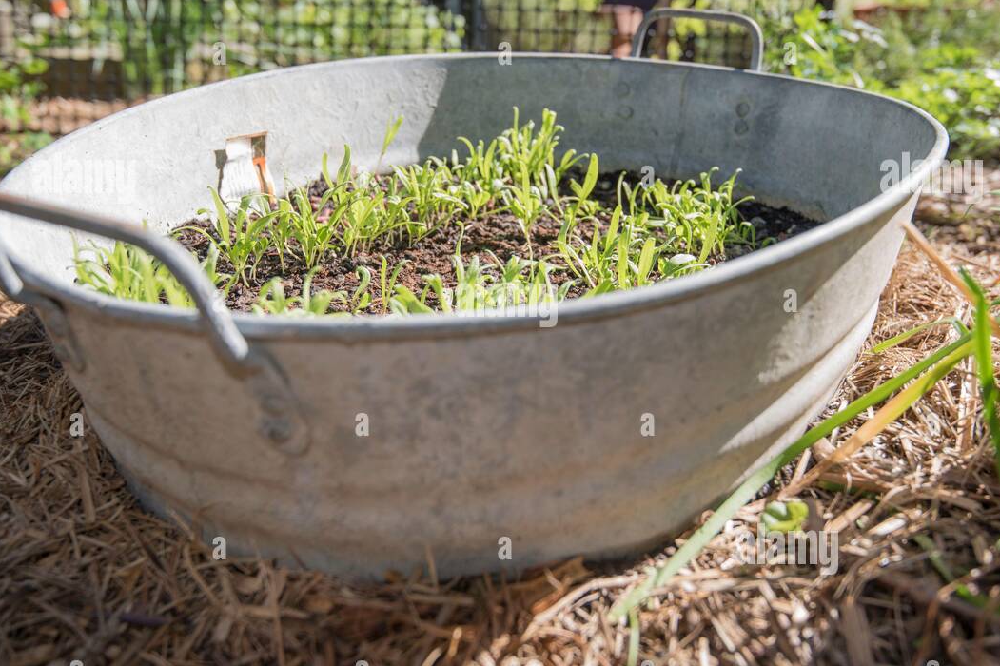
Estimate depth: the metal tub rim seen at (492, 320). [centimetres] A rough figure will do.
67
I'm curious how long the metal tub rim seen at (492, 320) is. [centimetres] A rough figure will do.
54
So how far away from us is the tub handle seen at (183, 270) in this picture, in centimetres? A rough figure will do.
66
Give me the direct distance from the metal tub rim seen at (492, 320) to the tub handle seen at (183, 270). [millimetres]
178
